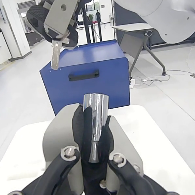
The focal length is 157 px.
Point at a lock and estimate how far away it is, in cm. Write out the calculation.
Pixel: (96, 114)
Endpoints: (96, 93), (96, 162)
Apparent size = 162 - 93 = 69 px
Physical size ≈ 5.1 cm
Depth = focal length × physical size / apparent size = 157 × 5.1 / 69 = 11.6 cm
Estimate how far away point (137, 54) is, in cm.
249.5
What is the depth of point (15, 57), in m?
5.857
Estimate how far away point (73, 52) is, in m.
1.089
